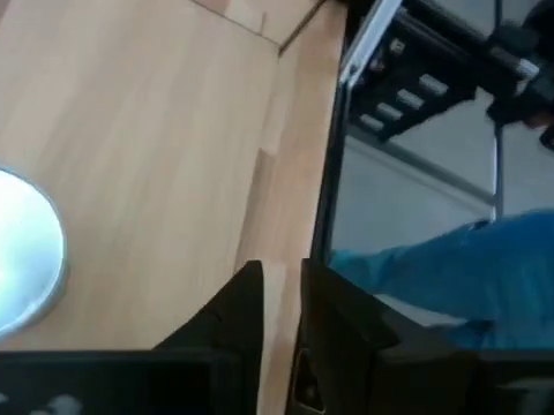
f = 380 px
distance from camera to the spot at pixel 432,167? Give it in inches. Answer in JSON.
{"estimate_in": 72.1}
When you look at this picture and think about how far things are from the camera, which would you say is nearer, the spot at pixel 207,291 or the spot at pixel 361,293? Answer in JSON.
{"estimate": "spot at pixel 361,293"}
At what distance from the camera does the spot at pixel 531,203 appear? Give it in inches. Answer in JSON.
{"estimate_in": 84.7}
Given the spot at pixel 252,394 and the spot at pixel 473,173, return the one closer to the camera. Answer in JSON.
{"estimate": "spot at pixel 252,394"}
